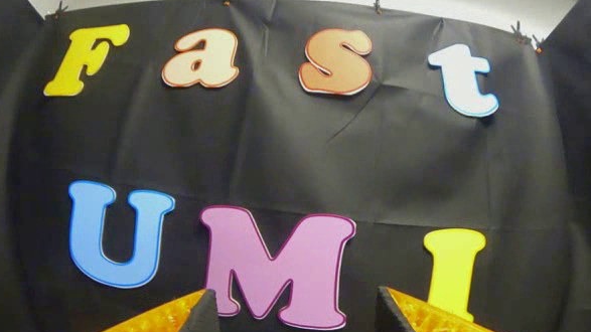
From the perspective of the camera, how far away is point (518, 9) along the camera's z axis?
1901 mm

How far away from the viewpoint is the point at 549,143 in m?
0.769

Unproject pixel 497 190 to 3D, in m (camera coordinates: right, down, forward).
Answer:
(0.521, 0.078, 0.714)

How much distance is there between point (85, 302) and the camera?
0.649 metres

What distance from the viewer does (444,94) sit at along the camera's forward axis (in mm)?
837

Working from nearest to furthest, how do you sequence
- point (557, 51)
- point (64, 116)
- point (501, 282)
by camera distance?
1. point (501, 282)
2. point (64, 116)
3. point (557, 51)

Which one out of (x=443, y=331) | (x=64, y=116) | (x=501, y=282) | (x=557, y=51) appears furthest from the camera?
(x=557, y=51)

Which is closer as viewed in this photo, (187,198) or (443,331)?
(443,331)

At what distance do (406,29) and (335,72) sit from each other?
36.7cm

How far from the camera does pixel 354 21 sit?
0.969m

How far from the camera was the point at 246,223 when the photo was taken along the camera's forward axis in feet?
2.265

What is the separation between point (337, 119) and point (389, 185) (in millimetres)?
231

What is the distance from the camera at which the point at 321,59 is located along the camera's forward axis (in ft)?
2.907

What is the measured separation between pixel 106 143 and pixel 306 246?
612mm

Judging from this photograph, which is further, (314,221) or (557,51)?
(557,51)

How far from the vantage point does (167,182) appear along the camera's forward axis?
744 mm

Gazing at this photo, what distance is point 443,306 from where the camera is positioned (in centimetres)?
61.2

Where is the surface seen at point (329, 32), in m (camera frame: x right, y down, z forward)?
(0.109, -0.477, 0.937)

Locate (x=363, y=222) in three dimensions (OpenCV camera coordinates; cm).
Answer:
(14.9, 14.2, 68.3)

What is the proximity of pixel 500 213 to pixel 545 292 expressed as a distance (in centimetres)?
30.4

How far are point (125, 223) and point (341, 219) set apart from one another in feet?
1.694

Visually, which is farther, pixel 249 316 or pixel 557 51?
pixel 557 51

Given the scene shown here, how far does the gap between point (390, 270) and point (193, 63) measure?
32.43 inches
